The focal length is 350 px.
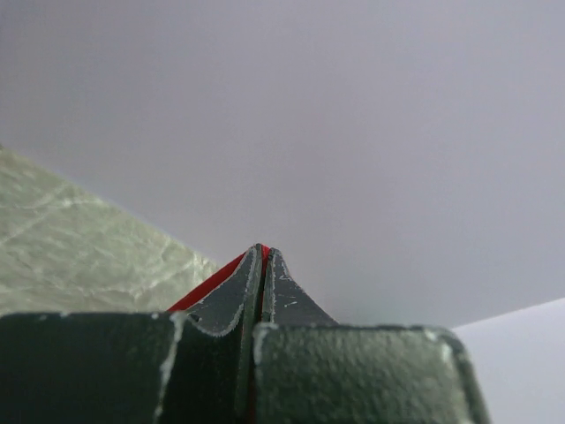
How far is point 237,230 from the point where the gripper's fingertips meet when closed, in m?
0.611

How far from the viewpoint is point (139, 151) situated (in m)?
0.614

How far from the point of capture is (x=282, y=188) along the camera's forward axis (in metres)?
0.659

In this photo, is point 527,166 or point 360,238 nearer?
point 527,166

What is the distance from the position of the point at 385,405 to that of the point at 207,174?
63.9cm

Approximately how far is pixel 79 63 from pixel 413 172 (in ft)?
1.849

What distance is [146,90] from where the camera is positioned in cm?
52.9

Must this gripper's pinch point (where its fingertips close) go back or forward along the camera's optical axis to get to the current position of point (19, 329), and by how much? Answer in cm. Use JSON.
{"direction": "back", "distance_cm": 11.6}

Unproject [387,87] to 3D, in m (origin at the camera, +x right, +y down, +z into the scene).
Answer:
(0.156, -0.185, 0.503)

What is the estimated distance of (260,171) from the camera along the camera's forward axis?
0.631m

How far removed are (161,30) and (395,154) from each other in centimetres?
40.5

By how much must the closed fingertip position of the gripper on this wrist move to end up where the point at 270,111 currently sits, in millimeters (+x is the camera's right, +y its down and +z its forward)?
(-11, -178, 392)

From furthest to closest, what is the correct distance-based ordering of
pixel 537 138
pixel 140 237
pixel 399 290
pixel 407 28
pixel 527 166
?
pixel 399 290 > pixel 140 237 > pixel 527 166 > pixel 537 138 > pixel 407 28

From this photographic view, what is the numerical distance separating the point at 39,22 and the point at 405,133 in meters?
0.554

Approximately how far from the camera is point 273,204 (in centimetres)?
69.0

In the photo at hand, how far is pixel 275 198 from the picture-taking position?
0.677 meters

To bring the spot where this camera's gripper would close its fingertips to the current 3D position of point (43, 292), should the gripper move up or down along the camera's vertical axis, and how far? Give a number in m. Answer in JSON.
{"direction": "down", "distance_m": 0.108}

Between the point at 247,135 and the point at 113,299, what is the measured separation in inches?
14.99

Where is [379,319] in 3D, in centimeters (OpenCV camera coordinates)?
(28.5, 30.6, 100.3)

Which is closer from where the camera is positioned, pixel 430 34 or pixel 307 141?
pixel 430 34

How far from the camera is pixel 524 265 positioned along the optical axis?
781 mm

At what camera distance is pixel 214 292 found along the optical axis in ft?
0.309

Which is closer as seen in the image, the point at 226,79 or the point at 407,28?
the point at 407,28

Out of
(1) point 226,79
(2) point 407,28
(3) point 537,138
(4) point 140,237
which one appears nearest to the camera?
(2) point 407,28

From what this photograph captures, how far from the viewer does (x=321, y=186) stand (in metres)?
0.649

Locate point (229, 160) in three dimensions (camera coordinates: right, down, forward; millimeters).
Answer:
(-93, -96, 617)

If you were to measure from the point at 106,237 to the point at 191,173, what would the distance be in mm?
209
